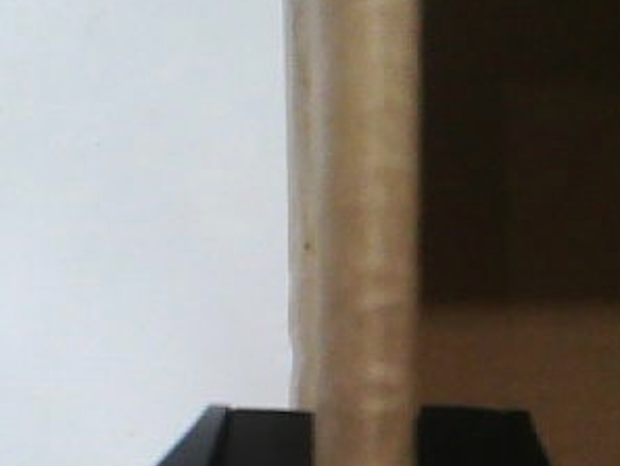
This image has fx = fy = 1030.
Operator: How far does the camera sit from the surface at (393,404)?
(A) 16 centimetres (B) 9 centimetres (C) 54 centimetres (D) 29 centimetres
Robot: B
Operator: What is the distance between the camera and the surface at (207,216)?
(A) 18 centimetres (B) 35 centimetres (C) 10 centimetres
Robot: B
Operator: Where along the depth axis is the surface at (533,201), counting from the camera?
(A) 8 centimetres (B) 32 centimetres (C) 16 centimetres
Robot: B
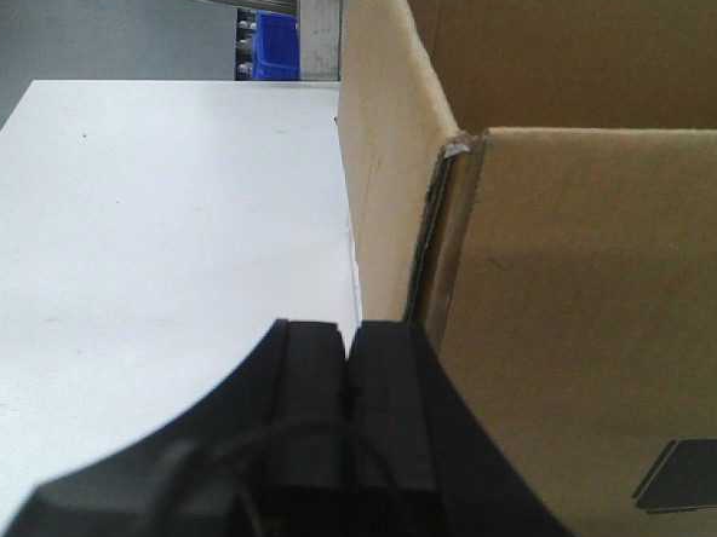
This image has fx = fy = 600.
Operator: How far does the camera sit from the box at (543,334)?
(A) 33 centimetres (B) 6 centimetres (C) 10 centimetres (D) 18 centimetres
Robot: D
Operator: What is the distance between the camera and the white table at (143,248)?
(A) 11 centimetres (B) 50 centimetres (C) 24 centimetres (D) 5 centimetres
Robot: B
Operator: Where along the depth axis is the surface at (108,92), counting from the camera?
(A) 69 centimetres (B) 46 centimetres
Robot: A
